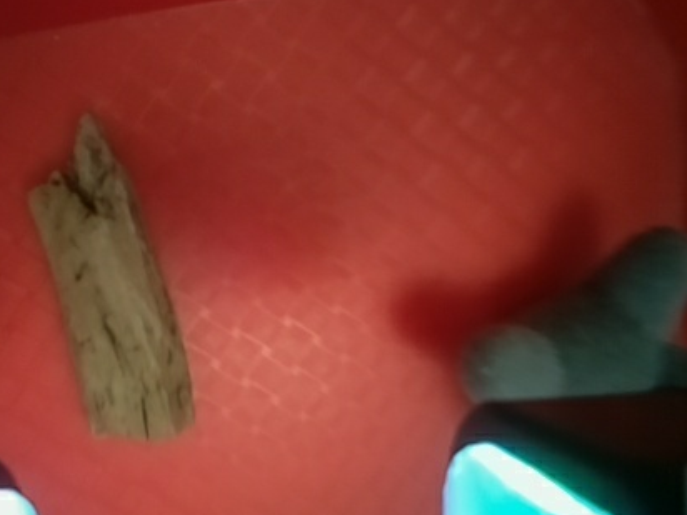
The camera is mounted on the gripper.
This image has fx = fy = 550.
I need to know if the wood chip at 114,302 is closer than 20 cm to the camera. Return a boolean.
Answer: true
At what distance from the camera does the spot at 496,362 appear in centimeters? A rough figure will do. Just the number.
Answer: 11
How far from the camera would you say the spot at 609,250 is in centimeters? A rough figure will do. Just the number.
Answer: 15
